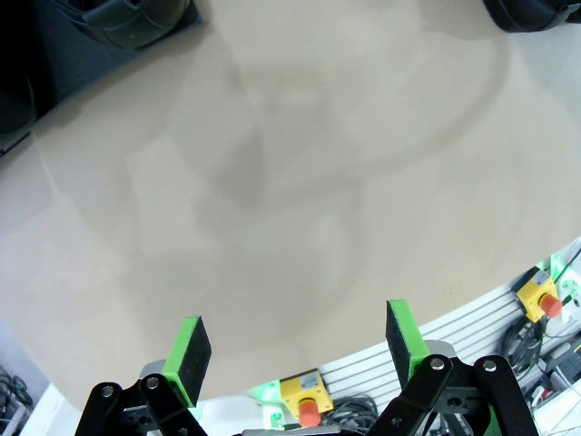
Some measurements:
<question>How far back from the lens is pixel x=95, y=76? A rough figure will do. Tell me briefly.</question>
<answer>Pixel x=95, y=76 sits 8 inches from the camera.</answer>
<question>If you measured from the camera, how much farther would pixel x=148, y=336 be than pixel x=100, y=68? A rough figure will do. Answer in a sentence.</question>
<answer>The offset in depth of pixel x=148, y=336 relative to pixel x=100, y=68 is 6 inches.</answer>
<question>Tell me the distance between pixel x=411, y=86 and pixel x=100, y=68. A rough figure will do. Answer in a sentence.</question>
<answer>Pixel x=100, y=68 lies at a distance from pixel x=411, y=86 of about 11 inches.</answer>
<question>Can you tell how far pixel x=493, y=209 is from the camera? A rough figure will do. Answer in a sentence.</question>
<answer>In this image, the depth of pixel x=493, y=209 is roughly 13 inches.</answer>
<question>is the camera less than 20 inches away from pixel x=411, y=86
Yes or no?</question>
<answer>Yes.</answer>
